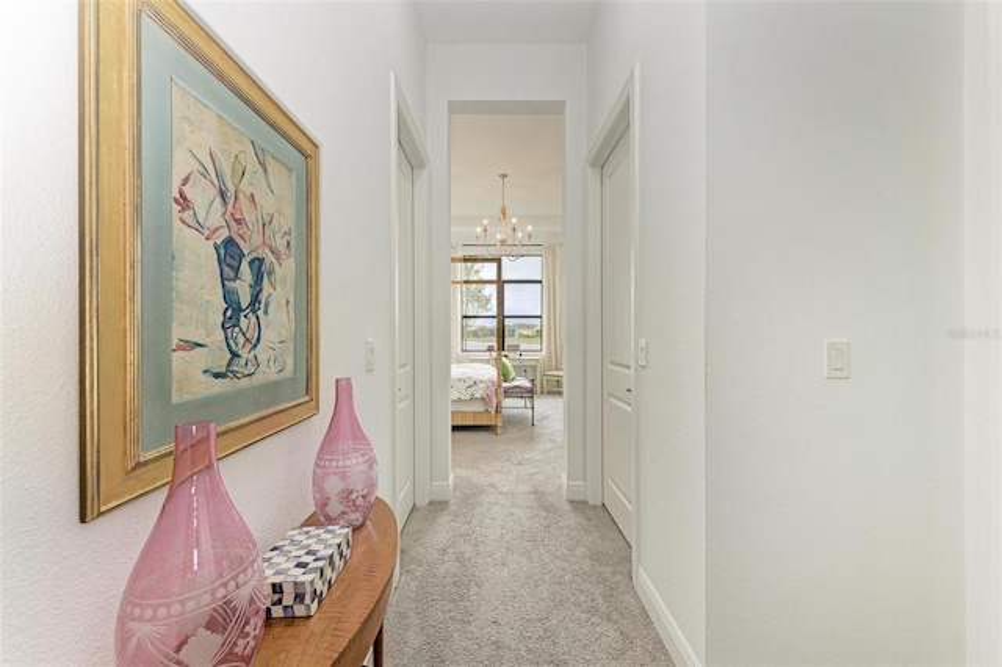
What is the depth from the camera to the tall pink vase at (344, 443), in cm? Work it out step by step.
Edges: (345, 377), (345, 526)
Actual size across the view ≈ 35.8 cm
Size in the image = 526 − 377 = 149 px
Focal length ≈ 500 px
Depth = focal length × actual size / size in the image = 500 × 35.8 / 149 = 120.1 cm
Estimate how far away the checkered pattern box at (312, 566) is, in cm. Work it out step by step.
Edges: (306, 526), (306, 617)
Actual size across the view ≈ 16.3 cm
Size in the image = 617 − 526 = 91 px
Depth = focal length × actual size / size in the image = 500 × 16.3 / 91 = 89.6 cm
